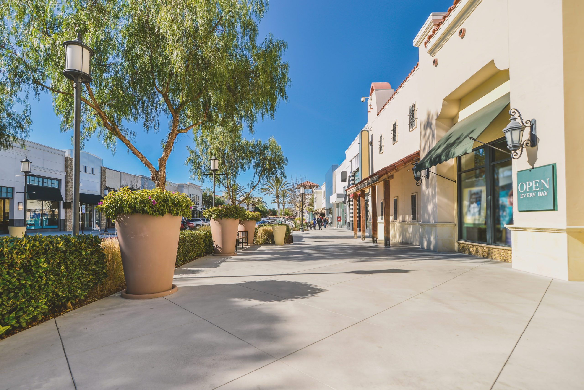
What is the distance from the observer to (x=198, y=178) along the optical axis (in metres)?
22.4

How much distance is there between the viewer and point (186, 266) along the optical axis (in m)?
7.97

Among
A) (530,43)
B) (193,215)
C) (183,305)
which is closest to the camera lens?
(183,305)

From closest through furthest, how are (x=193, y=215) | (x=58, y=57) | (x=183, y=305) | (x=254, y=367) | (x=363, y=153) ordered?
(x=254, y=367), (x=183, y=305), (x=58, y=57), (x=363, y=153), (x=193, y=215)

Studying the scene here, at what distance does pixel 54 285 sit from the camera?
3.89 metres

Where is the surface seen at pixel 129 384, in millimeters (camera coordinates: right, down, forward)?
(-1274, 1477, 2379)

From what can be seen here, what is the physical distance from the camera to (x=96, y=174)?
35656 mm

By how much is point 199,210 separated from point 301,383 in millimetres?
69025

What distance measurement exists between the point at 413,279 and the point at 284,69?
8756 millimetres

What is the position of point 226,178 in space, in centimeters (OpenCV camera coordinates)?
(-479, -122, 2228)

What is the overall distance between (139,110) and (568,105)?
38.4 feet

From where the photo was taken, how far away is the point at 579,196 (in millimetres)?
5664

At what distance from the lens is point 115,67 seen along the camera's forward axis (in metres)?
9.83

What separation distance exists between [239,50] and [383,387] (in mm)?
10545

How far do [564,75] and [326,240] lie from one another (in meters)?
13.5

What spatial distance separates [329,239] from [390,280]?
42.0ft

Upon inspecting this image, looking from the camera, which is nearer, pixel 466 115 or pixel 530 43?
pixel 530 43

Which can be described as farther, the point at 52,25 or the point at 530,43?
the point at 52,25

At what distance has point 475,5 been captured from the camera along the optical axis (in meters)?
8.45

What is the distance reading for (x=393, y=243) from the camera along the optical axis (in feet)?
49.2

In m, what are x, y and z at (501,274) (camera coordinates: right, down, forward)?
(4.35, 1.66, 6.31)

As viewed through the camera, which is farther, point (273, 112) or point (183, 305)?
point (273, 112)

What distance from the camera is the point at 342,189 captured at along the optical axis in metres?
41.8
